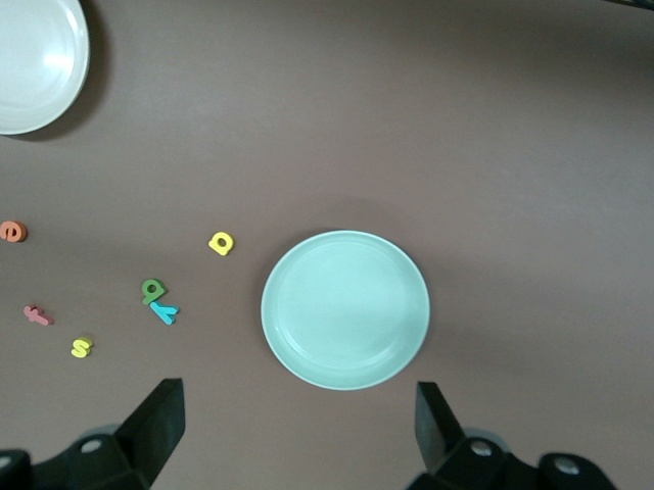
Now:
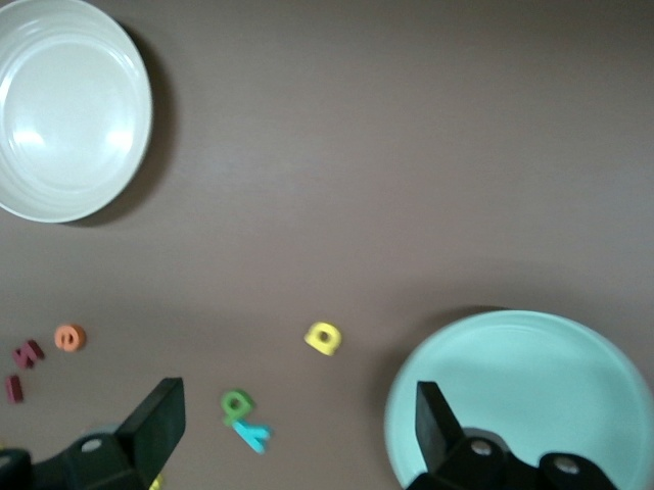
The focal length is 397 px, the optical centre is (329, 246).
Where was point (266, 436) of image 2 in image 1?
[174, 312]
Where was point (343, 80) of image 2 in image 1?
[248, 48]
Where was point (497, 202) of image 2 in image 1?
[350, 155]
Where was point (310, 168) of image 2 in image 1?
[218, 115]
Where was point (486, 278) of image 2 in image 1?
[339, 208]
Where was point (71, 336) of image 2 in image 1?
[14, 230]
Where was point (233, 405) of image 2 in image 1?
[150, 290]
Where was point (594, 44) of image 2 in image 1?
[425, 50]
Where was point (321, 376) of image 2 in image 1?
[218, 270]
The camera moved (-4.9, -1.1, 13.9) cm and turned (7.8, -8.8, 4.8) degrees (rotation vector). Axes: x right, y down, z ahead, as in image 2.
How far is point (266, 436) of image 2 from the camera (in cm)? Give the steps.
In image 1: (174, 312)
Lens distortion: small
Corrected for the turn = (174, 312) rotated by (-7.8, 8.8, -4.8) degrees = (245, 375)
Disparity in y = 375 - 436 = -61 px
Pixels from centre = 375 - 246 = 129 px
Depth = (focal length × move down - pixels from centre × move ahead) / disparity = (397 × (-1.1) - 129 × 13.9) / (-61) = (-436.7 - 1793.1) / (-61) = -2229.8 / (-61) = 36.6 cm
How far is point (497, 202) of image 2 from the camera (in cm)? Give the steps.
In image 1: (350, 155)
Lens distortion: small
Corrected for the turn = (350, 155) rotated by (-7.8, 8.8, -4.8) degrees = (406, 205)
Disparity in x = 406 - 497 = -91 px
Pixels from centre = 406 - 329 = 77 px
Depth = (focal length × move right - pixels from centre × move ahead) / disparity = (397 × (-4.9) - 77 × 13.9) / (-91) = (-1945.3 - 1070.3) / (-91) = -3015.6 / (-91) = 33.1 cm
